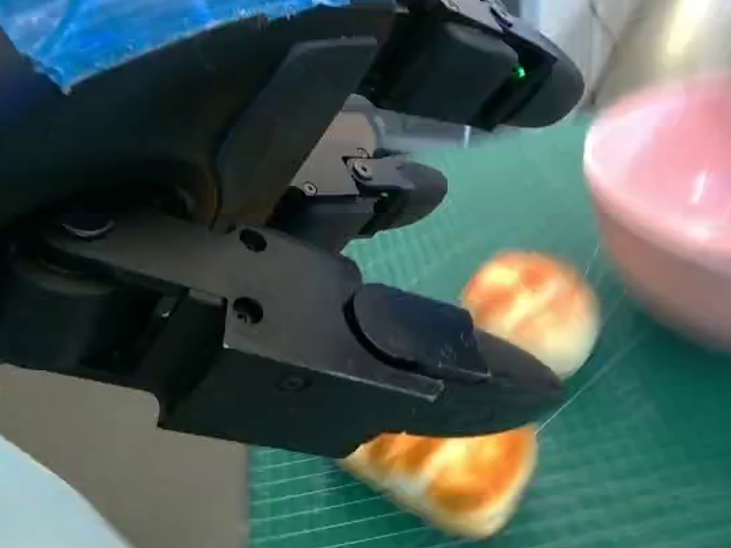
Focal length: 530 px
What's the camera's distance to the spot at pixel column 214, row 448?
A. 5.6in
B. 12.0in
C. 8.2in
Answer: B.
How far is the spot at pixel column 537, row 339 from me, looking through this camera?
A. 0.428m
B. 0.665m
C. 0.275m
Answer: C.
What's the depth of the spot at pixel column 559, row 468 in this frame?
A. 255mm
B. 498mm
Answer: A.
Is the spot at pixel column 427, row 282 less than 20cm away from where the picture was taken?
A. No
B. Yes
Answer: A.
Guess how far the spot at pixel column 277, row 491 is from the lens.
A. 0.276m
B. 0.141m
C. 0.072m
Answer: A.
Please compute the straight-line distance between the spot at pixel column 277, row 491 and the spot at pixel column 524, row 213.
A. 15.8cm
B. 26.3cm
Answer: B.
